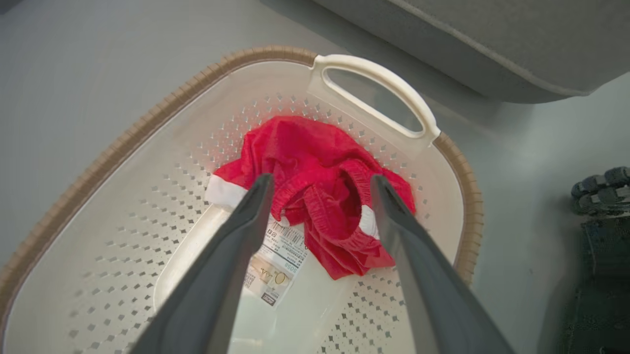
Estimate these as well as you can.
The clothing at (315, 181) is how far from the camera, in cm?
I'd say 24.1 cm.
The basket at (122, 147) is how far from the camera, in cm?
I'd say 14.0 cm.
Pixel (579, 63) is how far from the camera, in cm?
I'd say 23.3 cm.
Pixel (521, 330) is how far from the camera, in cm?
I'd say 29.2 cm.
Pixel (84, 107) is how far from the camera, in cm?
I'd say 31.2 cm.
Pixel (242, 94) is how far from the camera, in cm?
I'd say 20.3 cm.
